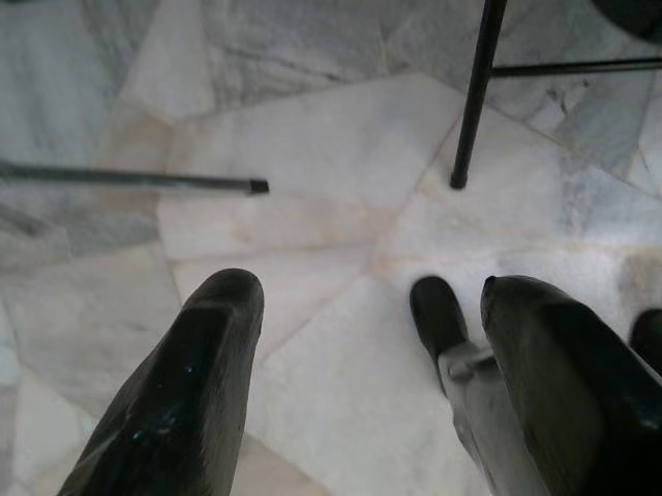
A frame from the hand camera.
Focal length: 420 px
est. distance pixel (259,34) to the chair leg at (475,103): 40.9 cm
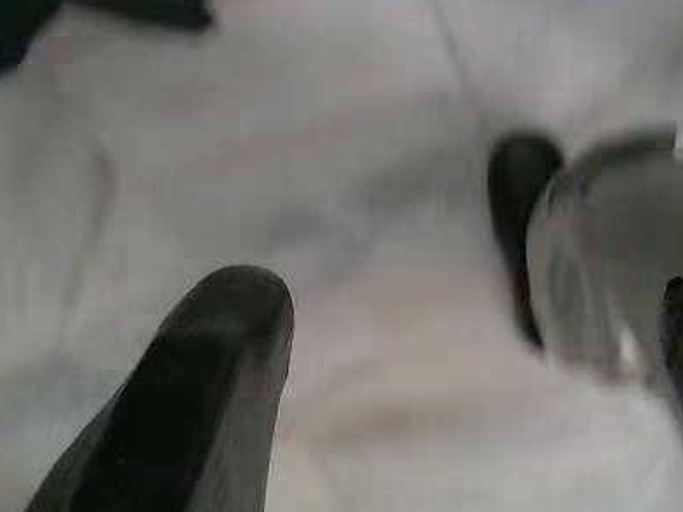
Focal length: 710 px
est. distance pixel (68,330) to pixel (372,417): 31.8 cm
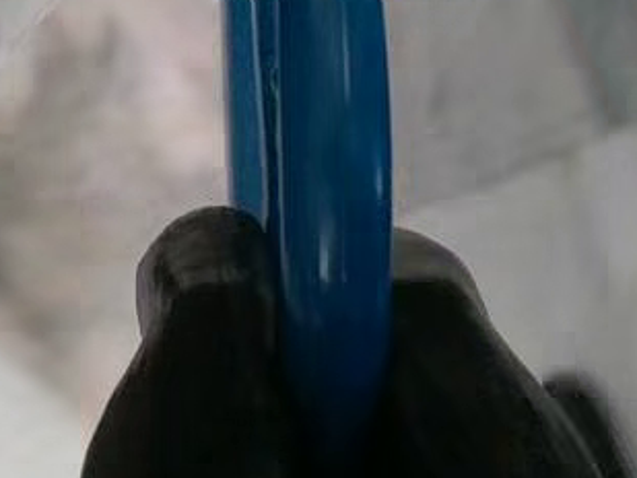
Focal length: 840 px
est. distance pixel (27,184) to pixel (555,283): 46.3 cm
